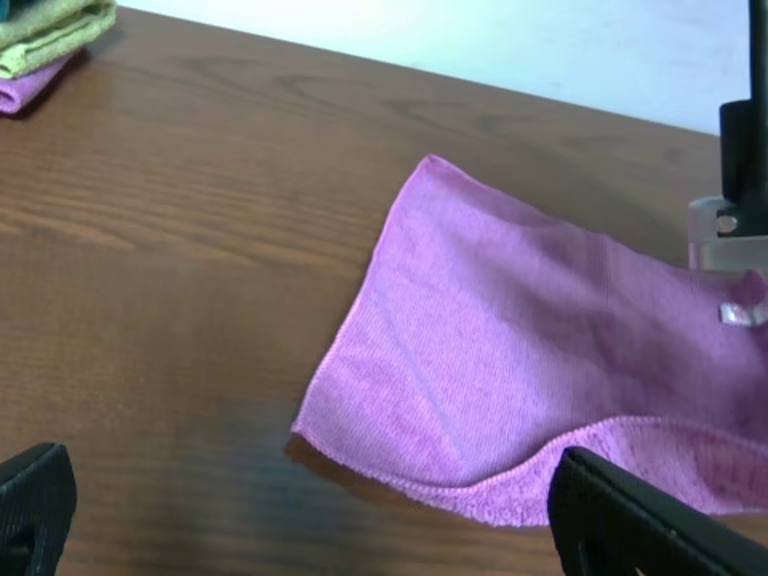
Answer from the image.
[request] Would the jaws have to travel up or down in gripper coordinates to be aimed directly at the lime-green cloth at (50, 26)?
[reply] Up
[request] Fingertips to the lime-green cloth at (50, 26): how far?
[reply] Approximately 41.7 centimeters
